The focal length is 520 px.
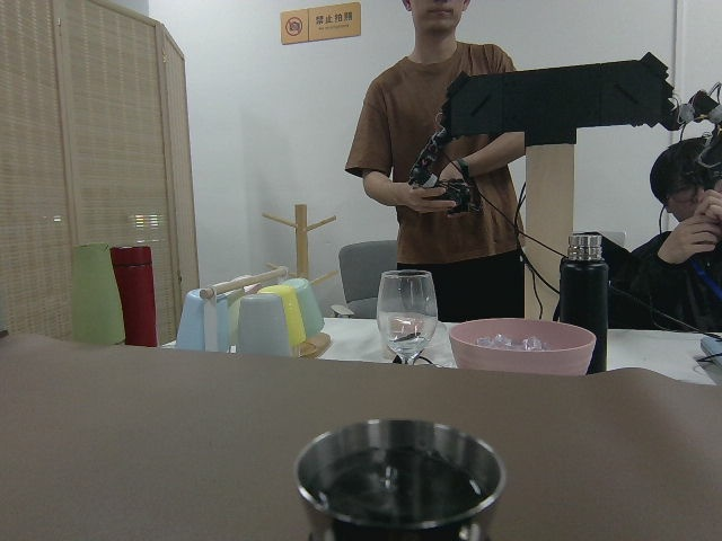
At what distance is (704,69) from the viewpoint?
2.197 meters

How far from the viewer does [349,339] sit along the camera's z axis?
113.3cm

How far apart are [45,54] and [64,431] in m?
1.433

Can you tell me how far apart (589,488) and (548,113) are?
35.95 inches

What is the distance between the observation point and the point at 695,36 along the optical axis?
7.197 ft

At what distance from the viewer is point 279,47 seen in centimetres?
263.3

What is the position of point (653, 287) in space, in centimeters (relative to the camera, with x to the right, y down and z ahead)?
(72.0, 3.6, 129.2)

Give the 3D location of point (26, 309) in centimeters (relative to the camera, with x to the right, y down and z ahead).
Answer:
(-89.5, 9.6, 139.7)

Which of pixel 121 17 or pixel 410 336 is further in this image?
pixel 121 17

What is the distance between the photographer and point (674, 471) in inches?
13.19

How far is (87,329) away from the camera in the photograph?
77.1 centimetres

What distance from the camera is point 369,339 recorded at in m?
1.129

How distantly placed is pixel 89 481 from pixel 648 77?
3.667 ft

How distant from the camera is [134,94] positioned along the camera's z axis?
70.73 inches

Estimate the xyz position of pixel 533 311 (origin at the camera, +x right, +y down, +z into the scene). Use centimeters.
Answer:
(36.4, 8.1, 111.6)

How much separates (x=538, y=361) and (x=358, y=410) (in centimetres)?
29.6

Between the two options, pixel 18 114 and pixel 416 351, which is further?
pixel 18 114

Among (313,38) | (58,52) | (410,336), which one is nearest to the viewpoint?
(410,336)

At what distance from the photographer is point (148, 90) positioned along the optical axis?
6.091 feet

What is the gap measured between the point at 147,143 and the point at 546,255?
143.5 centimetres

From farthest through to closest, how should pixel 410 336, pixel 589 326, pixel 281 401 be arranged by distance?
pixel 589 326
pixel 410 336
pixel 281 401

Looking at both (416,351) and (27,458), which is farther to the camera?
(416,351)

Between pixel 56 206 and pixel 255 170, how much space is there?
1327 mm
